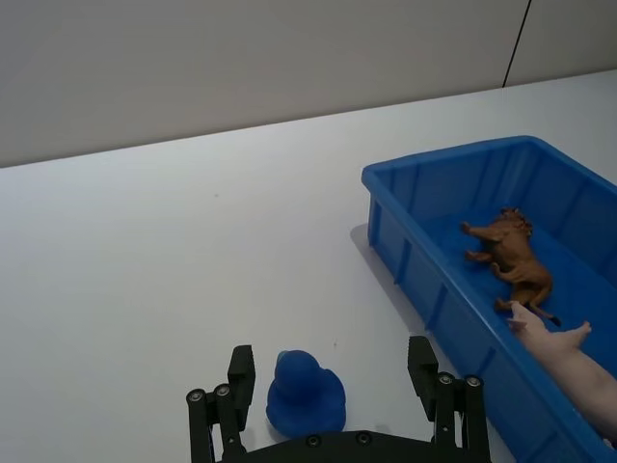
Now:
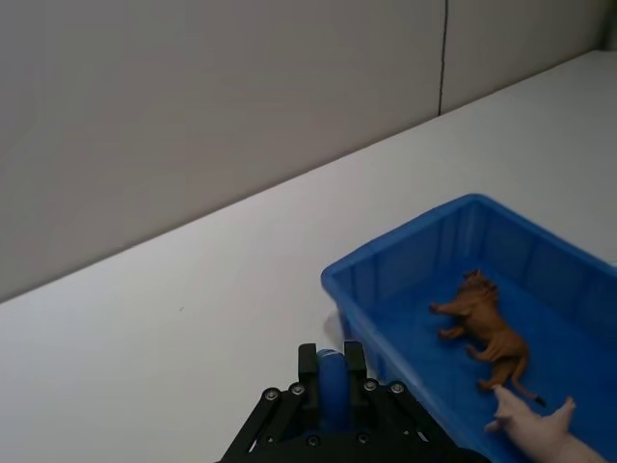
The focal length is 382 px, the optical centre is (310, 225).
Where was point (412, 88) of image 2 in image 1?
[482, 50]
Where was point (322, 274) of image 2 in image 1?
[364, 170]
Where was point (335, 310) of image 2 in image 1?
[365, 222]
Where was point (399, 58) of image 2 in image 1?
[477, 14]
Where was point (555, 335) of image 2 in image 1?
[583, 281]
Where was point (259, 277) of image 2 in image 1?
[297, 184]
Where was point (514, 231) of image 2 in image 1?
[563, 175]
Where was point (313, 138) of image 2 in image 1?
[373, 77]
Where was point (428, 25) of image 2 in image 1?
out of view
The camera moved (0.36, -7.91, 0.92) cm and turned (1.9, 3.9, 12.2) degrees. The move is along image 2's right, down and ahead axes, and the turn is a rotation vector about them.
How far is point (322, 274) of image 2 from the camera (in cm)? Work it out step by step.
Match in image 1: (364, 170)
Lens distortion: small
Without the rotation = (364, 170) rotated by (-1.9, -3.9, -12.2) degrees = (326, 176)
Disparity in y = 176 − 274 = -98 px
Pixels from centre = 176 − 225 = -49 px
Depth = (focal length × move down − pixels from centre × move ahead) ÷ disparity = (382 × (-7.91) − (-49) × 0.92) ÷ (-98) = (-3021.62 − (-45.08)) ÷ (-98) = -2976.54 ÷ (-98) = 30.4 cm
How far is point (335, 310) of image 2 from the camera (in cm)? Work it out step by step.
Match in image 1: (365, 222)
Lens distortion: small
Without the rotation = (365, 222) rotated by (-1.9, -3.9, -12.2) degrees = (338, 226)
Disparity in y = 226 − 310 = -84 px
Pixels from centre = 226 − 225 = 1 px
Depth = (focal length × move down − pixels from centre × move ahead) ÷ disparity = (382 × (-7.91) − 1 × 0.92) ÷ (-84) = (-3021.62 − 0.92) ÷ (-84) = -3022.54 ÷ (-84) = 36.0 cm
